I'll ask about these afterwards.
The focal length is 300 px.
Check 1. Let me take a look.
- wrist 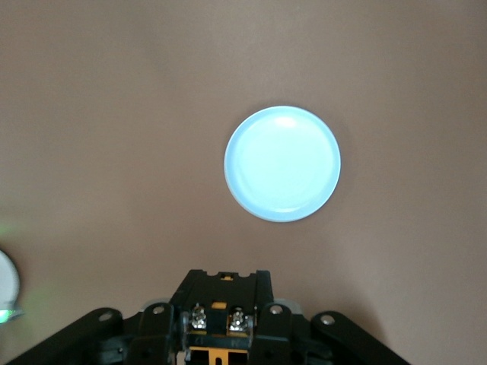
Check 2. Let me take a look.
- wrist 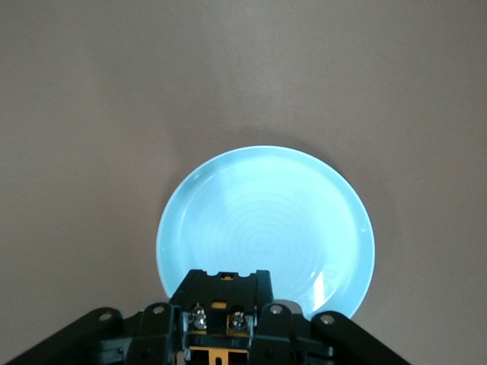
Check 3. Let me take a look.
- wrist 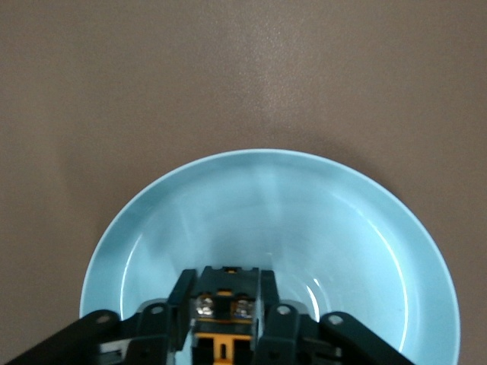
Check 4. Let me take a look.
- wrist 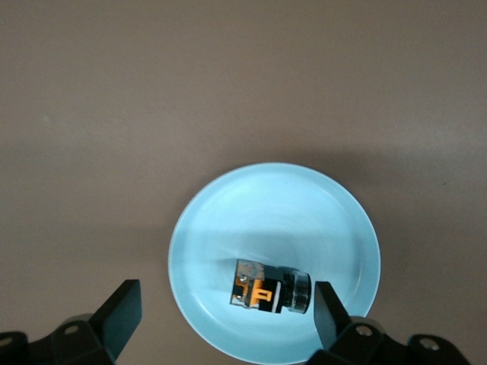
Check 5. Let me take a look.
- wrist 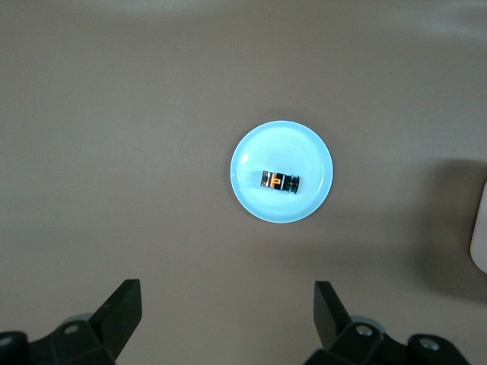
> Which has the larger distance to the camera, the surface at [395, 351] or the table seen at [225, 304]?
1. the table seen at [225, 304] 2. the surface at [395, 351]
1
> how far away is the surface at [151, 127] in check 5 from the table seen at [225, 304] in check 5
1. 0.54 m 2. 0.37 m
2
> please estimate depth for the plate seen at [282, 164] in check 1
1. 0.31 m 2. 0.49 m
2
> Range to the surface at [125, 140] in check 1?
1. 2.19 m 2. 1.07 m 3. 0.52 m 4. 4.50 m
3
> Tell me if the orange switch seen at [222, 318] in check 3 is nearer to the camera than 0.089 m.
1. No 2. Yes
1
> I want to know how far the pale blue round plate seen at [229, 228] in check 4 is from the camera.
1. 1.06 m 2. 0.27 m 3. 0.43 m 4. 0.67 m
2
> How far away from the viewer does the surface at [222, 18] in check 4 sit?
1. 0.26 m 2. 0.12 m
1
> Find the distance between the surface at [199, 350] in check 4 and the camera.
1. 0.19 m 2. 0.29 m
2
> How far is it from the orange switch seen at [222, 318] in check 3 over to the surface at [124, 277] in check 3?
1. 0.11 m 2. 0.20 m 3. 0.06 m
3
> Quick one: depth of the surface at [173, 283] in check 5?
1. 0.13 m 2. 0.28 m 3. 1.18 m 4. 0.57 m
4
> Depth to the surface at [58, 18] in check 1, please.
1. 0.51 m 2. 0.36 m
1
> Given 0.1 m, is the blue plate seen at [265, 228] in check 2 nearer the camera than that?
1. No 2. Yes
1
